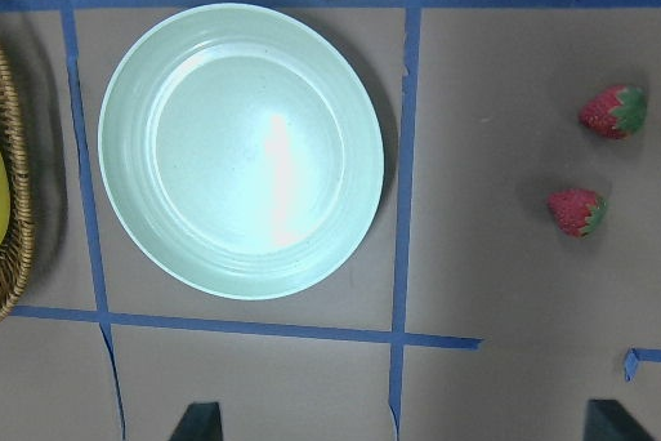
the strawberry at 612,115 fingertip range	27.4 centimetres
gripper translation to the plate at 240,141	9.9 centimetres to the left; 7.1 centimetres up; 27.4 centimetres forward
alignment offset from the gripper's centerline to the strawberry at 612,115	13.5 centimetres to the right; 8.6 centimetres up
